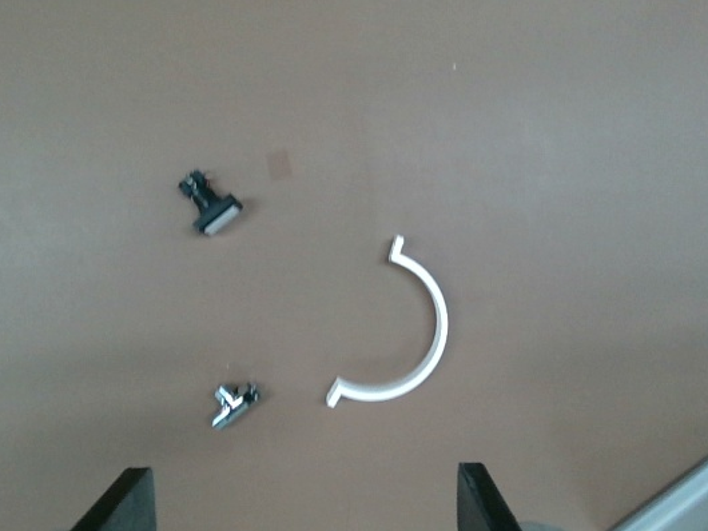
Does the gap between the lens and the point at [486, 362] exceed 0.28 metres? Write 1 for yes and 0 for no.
1
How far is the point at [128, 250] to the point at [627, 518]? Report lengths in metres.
0.639 metres
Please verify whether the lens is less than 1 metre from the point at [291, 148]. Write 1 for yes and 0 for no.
1
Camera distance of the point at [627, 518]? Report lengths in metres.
0.594 metres
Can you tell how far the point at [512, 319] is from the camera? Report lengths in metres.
0.577 metres
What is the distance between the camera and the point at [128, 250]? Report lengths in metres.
0.547 metres
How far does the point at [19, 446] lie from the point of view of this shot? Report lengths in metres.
0.545 metres
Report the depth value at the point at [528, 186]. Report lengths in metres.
0.573 metres
